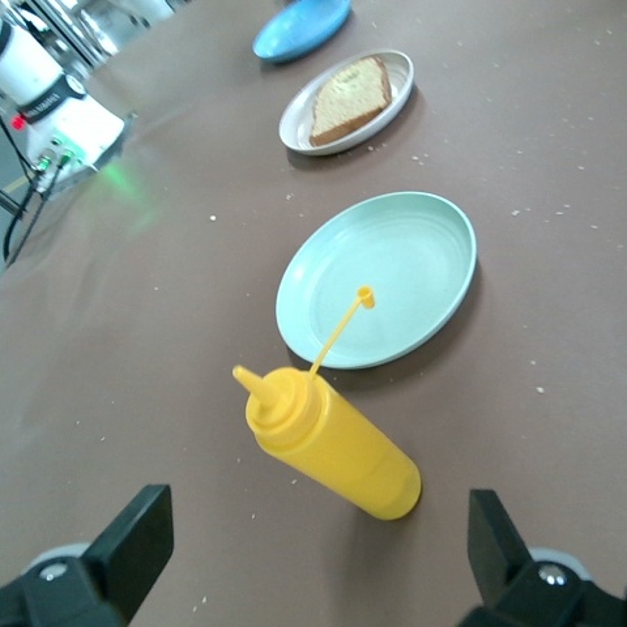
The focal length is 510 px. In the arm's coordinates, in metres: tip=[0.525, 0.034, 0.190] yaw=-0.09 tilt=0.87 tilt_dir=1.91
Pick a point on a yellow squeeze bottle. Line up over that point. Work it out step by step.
Yellow squeeze bottle: at (301, 421)
Where the gripper would land: (481, 587)
Gap right in the picture ≈ -0.040 m
Gap up in the picture ≈ 0.057 m
Picture right, in the arm's axes = (cos(yaw), sin(yaw)) = (cos(-0.09), sin(-0.09)) = (0.996, -0.090)
Picture up, in the arm's axes = (-sin(yaw), cos(yaw)) = (0.090, 0.996)
Move = gap right × picture right + gap up × picture up = -0.040 × (0.996, -0.090) + 0.057 × (0.090, 0.996) = (-0.035, 0.060) m
New position = tip + move = (0.525, 0.034) + (-0.035, 0.060) = (0.490, 0.094) m
Distance to move = √((-0.035)² + 0.060²) = 0.069 m
Lined up before the move (within 0.02 m)? 0.069 ≥ 0.02, so no
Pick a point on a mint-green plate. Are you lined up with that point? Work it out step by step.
Mint-green plate: at (405, 244)
Where the gripper would land: (481, 587)
Gap right in the picture ≈ -0.025 m
Gap up in the picture ≈ 0.298 m
Picture right, in the arm's axes = (cos(yaw), sin(yaw)) = (cos(-0.09), sin(-0.09)) = (0.996, -0.090)
Picture up, in the arm's axes = (-sin(yaw), cos(yaw)) = (0.090, 0.996)
Move = gap right × picture right + gap up × picture up = -0.025 × (0.996, -0.090) + 0.298 × (0.090, 0.996) = (0.002, 0.299) m
New position = tip + move = (0.525, 0.034) + (0.002, 0.299) = (0.527, 0.333) m
Distance to move = √(0.002² + 0.299²) = 0.299 m
Lined up (within 0.02 m)? 0.299 ≥ 0.02, so no
